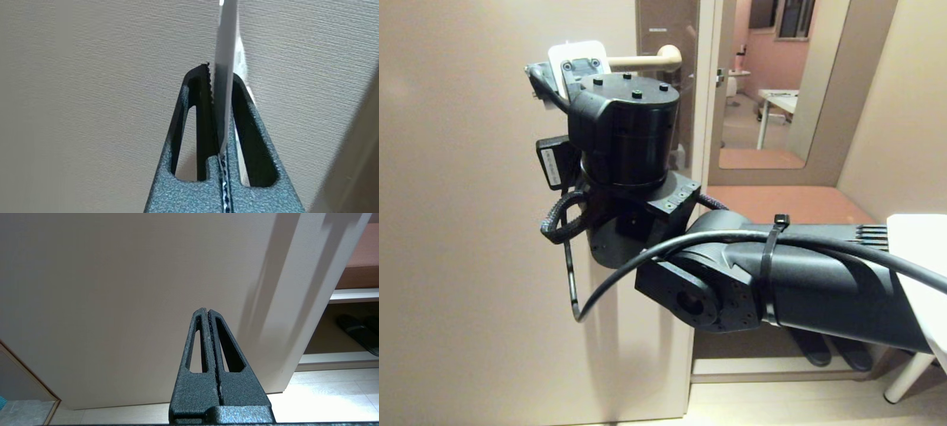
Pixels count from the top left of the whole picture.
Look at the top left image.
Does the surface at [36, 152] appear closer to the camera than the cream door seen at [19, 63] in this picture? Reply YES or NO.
NO
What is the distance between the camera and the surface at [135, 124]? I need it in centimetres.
20.5 cm
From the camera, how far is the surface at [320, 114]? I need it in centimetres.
16.9 cm
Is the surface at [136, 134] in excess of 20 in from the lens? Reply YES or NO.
NO
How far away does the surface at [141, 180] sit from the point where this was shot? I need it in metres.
0.227 m
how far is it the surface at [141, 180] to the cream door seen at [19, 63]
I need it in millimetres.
105 mm
